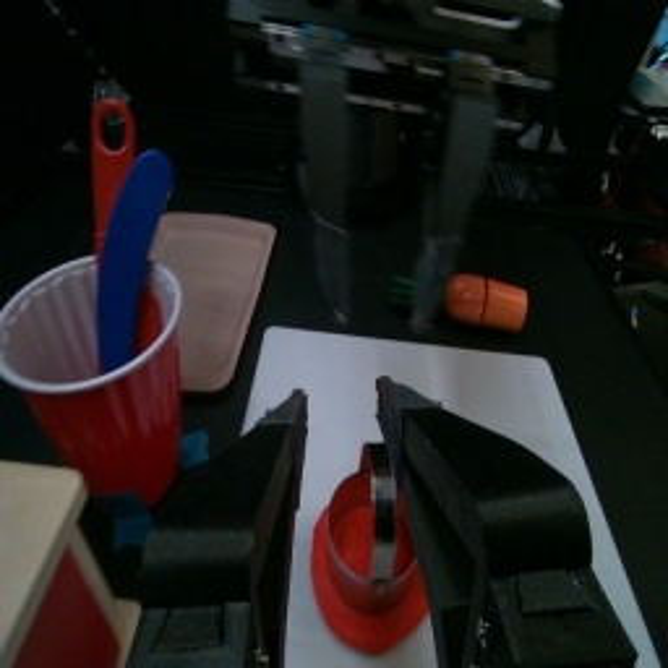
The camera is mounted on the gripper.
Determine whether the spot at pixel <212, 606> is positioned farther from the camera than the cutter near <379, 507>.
No
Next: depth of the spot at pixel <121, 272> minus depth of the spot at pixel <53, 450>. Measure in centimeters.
-5.1
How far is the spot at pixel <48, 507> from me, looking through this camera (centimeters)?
15.5
